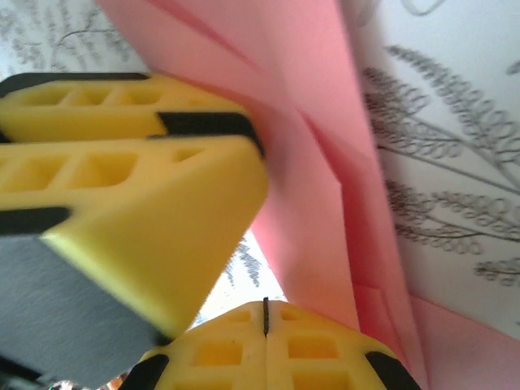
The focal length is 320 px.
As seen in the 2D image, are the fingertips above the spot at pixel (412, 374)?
yes
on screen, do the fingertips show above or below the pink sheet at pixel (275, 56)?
below
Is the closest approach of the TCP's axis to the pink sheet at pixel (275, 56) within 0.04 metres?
no
